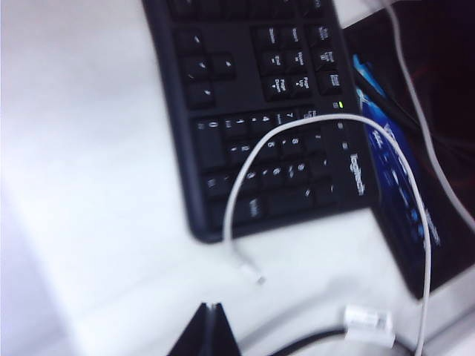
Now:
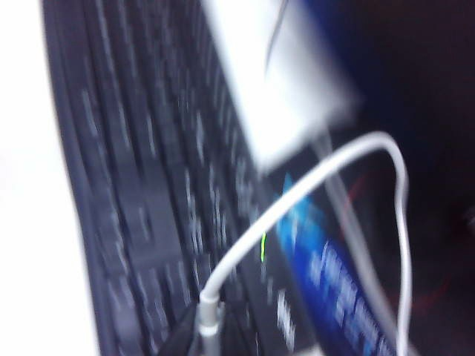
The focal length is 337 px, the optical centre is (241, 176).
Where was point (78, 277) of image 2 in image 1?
[147, 106]
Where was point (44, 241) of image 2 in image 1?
[108, 61]
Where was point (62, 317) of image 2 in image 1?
[134, 144]
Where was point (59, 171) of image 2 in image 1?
out of view
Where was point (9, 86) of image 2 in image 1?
out of view
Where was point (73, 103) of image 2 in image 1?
out of view
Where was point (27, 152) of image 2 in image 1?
out of view
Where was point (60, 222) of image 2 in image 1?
[125, 44]
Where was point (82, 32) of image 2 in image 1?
out of view
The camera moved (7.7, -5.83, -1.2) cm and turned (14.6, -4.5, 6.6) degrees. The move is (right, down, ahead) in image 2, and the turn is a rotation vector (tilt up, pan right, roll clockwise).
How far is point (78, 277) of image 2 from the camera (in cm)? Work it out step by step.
Match in image 1: (147, 106)
Lens distortion: small
Corrected for the turn = (147, 106) rotated by (-14.6, 4.5, -6.6) degrees = (174, 203)
Parallax in x = 174 − 78 = 96 px
Pixels from centre = 174 − 241 = -67 px
Depth = (focal length × move right − pixels from centre × move ahead) ÷ parallax = (337 × 7.7 − (-67) × (-1.2)) ÷ 96 = (2594.9 − 80.4) ÷ 96 = 2514.5 ÷ 96 = 26.2 cm
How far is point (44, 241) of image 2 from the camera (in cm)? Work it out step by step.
Match in image 1: (108, 61)
Lens distortion: small
Corrected for the turn = (108, 61) rotated by (-14.6, 4.5, -6.6) degrees = (136, 166)
Parallax in x = 136 − 44 = 92 px
Pixels from centre = 136 − 241 = -105 px
Depth = (focal length × move right − pixels from centre × move ahead) ÷ parallax = (337 × 7.7 − (-105) × (-1.2)) ÷ 92 = (2594.9 − 126) ÷ 92 = 2468.9 ÷ 92 = 26.8 cm
